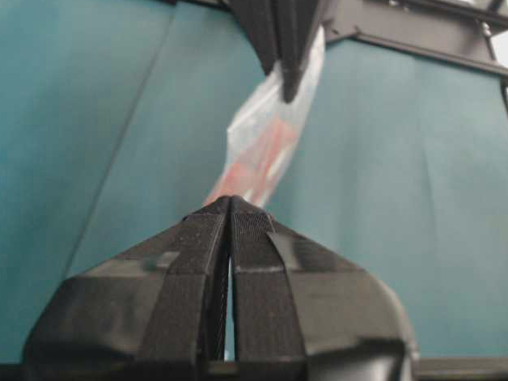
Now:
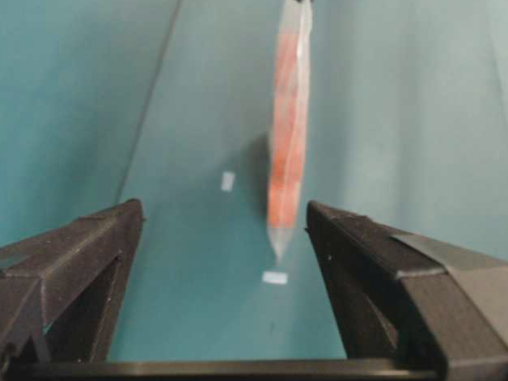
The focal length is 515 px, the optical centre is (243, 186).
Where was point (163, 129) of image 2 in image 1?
[120, 201]
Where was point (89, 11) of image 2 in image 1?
[59, 82]
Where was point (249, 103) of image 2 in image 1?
[205, 182]
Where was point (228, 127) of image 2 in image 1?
[183, 204]
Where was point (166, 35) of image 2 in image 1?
[131, 112]
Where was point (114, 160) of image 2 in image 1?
[68, 227]
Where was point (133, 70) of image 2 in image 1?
[96, 142]
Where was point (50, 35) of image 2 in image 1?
[19, 100]
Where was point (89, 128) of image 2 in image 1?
[47, 193]
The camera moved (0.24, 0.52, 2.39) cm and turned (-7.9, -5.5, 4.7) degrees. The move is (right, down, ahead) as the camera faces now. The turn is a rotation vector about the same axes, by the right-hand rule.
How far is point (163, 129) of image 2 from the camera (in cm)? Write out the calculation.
Same point in image 1: (120, 201)
Lens distortion: small
With the camera's turn undone = (120, 201) rotated by (7.9, 5.5, -4.7) degrees = (170, 138)
Parallax in y = 138 − 129 = 9 px, too small to triangulate
Depth by eye ≈ 46.3 cm
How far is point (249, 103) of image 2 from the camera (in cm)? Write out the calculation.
Same point in image 1: (205, 182)
Lens distortion: small
With the camera's turn undone = (205, 182) rotated by (7.9, 5.5, -4.7) degrees = (251, 112)
Parallax in y = 112 − 103 = 9 px, too small to triangulate
Depth by eye ≈ 48.4 cm
